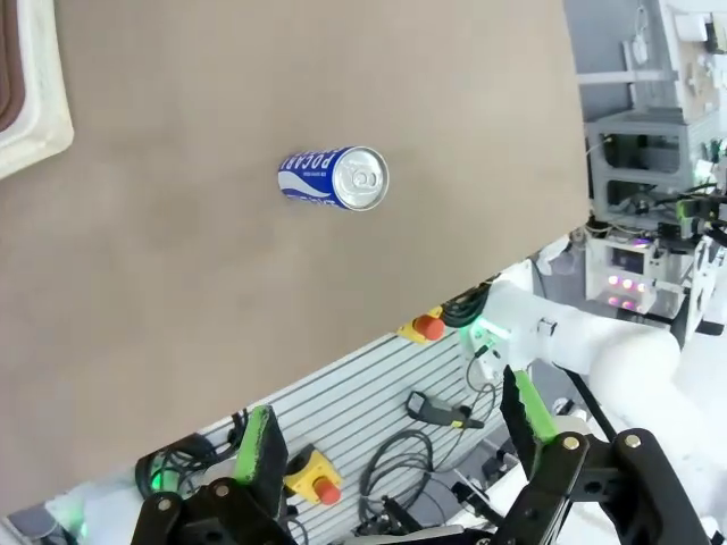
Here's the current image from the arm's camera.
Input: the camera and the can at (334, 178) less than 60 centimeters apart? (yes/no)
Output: yes
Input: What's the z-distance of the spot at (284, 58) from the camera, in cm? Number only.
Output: 38.4
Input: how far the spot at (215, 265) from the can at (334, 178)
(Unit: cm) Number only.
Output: 17.3
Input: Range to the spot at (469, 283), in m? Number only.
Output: 0.602
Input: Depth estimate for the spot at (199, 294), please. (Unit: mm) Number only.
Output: 401
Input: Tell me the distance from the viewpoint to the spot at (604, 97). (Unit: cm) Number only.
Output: 214.5
